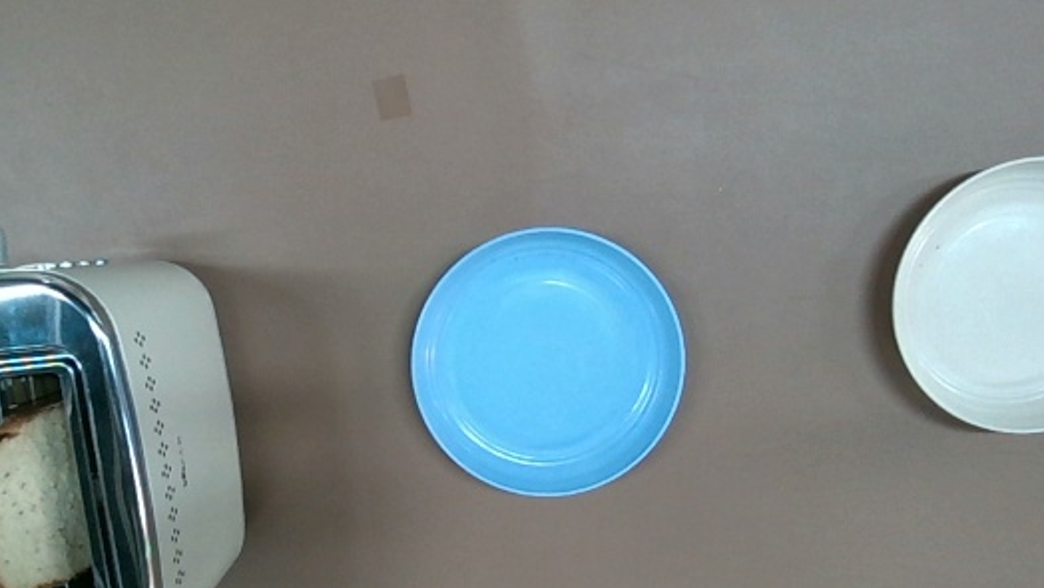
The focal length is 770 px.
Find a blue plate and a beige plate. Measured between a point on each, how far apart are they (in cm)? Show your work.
Blue plate: at (550, 361), depth ≈ 57.9 cm
Beige plate: at (999, 297), depth ≈ 55.9 cm
Offset across the image ≈ 32.9 cm
Depth offset = 57.9 - 55.9 = 2.0 cm
Distance = √(offset across the image² + depth offset²) = √(32.9² + 2.0²) = 33.0 cm
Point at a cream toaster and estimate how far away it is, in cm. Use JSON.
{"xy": [172, 421], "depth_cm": 46.9}
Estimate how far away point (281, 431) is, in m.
0.60
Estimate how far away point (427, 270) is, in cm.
58.1
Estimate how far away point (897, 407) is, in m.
0.59
